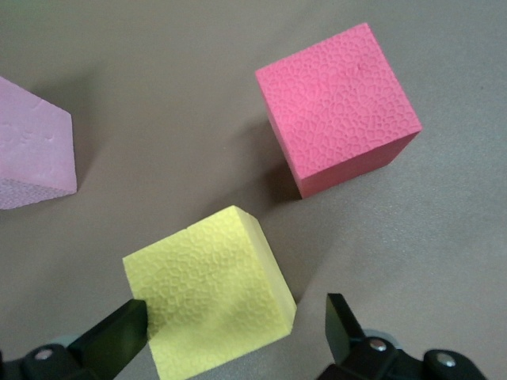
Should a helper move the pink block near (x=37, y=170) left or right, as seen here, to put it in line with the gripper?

right

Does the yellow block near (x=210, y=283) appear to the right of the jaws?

Nope.

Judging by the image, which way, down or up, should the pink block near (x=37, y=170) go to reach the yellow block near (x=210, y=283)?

down

